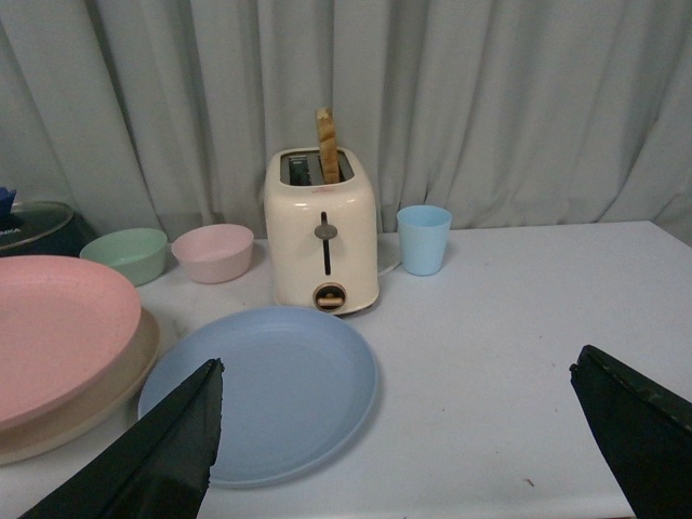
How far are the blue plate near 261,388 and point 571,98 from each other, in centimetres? 59 centimetres.
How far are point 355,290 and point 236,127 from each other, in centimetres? 30 centimetres.
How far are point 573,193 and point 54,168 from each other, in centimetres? 82 centimetres.
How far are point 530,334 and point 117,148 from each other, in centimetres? 61 centimetres.
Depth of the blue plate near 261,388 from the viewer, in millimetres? 435 millimetres.
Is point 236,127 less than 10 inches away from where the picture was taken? No.
